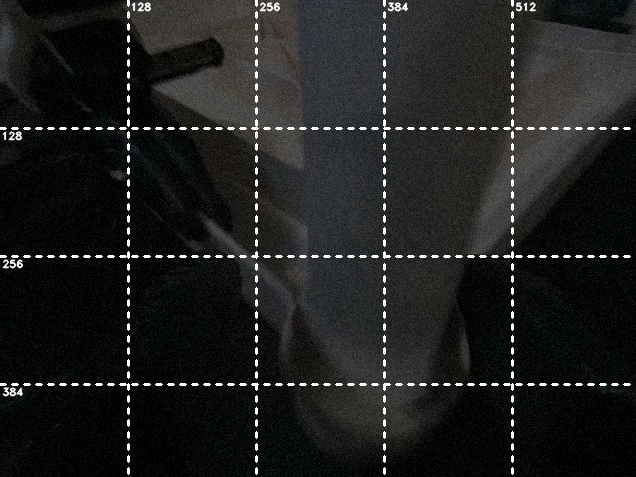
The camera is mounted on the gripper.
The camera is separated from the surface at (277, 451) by 14.2 cm.
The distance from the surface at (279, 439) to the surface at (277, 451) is 0.4 cm.
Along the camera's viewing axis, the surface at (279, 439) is 14.5 cm out.
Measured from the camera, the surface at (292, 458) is 13.9 cm away.
